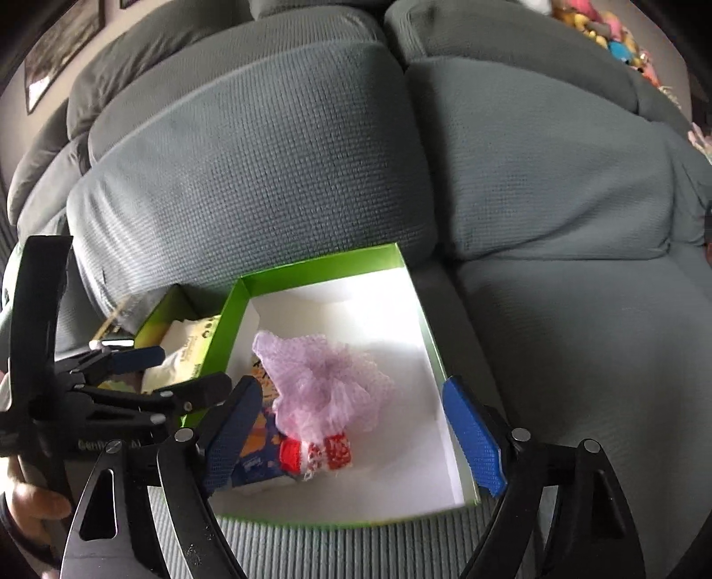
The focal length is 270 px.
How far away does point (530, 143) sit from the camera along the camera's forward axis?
11.14 inches

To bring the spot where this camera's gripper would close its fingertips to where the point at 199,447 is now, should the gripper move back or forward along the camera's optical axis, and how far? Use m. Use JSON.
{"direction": "back", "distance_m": 0.066}

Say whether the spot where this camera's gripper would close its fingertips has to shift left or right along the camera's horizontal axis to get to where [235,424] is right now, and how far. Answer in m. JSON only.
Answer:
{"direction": "left", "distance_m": 0.042}

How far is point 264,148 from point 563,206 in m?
0.428

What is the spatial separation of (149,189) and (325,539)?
45.2 centimetres

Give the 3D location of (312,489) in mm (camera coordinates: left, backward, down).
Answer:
(31, -177, 144)

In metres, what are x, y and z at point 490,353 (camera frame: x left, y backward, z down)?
(-0.152, -0.273, 0.055)

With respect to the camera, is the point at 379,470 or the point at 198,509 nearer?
the point at 198,509

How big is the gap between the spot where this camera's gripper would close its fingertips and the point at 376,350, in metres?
0.138

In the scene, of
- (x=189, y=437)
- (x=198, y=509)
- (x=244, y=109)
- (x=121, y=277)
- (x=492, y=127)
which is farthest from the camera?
(x=121, y=277)

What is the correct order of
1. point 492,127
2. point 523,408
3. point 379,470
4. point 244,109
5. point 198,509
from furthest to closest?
1. point 492,127
2. point 244,109
3. point 523,408
4. point 379,470
5. point 198,509

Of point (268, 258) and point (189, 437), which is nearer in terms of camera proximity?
point (189, 437)

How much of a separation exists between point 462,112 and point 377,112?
12.9 cm

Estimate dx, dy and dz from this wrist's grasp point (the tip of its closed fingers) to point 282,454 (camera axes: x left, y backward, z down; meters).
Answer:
(0.055, -0.053, 0.078)

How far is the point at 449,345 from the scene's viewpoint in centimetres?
28.3

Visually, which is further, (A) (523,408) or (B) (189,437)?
(A) (523,408)

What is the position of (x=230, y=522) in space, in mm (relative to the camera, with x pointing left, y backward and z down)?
(106, -162, 188)

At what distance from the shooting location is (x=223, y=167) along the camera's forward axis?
0.900 feet

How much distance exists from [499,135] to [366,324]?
319 mm

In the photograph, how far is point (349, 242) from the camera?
326 mm

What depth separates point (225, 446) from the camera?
72 millimetres

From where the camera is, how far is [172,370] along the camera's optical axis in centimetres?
24.3

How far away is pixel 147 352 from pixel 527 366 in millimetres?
368

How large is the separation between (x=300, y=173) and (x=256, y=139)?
70mm

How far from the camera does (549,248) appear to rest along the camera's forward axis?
13.85 inches

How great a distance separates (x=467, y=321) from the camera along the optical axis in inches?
12.44

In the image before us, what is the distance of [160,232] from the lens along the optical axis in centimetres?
30.3
